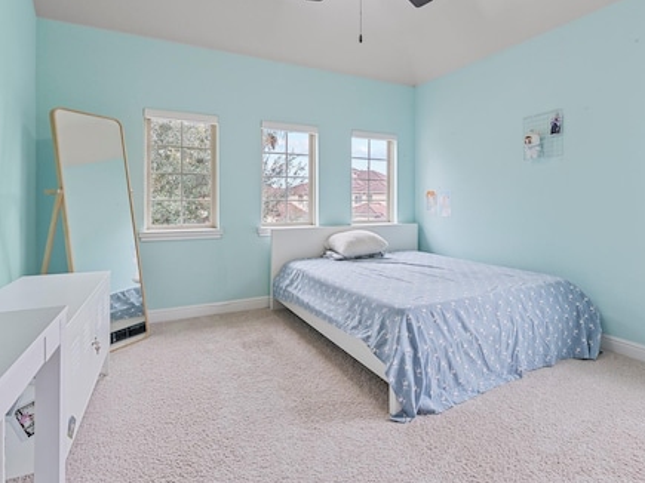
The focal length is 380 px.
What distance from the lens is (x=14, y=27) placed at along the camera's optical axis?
8.25 ft

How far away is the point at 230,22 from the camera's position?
129 inches

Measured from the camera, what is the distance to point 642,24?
2107mm

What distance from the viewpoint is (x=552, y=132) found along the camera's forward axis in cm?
272

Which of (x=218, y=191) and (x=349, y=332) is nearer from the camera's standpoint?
(x=349, y=332)

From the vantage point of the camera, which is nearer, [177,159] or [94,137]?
[94,137]

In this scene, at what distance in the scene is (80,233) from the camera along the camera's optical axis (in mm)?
2878

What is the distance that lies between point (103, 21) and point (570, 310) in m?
4.07

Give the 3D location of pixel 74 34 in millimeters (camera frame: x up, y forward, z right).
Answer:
(1601, 3185, -1858)

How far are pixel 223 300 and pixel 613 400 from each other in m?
3.07

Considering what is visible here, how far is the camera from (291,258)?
3.78 m

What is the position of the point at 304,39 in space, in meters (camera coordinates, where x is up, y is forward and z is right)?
(1.89, 3.54, -0.14)

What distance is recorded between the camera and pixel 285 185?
3959 mm

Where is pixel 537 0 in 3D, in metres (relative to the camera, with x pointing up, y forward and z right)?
(1.79, 2.55, 1.60)

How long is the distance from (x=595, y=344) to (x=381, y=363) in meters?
1.54

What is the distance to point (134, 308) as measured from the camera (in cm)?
320

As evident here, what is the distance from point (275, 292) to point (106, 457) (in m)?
2.03

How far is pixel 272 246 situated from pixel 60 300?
1.98m

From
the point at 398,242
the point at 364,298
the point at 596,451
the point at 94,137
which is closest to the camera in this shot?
the point at 596,451

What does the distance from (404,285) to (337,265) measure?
0.89 meters

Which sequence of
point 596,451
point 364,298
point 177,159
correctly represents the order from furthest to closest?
point 177,159
point 364,298
point 596,451

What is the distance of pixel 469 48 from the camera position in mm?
3336
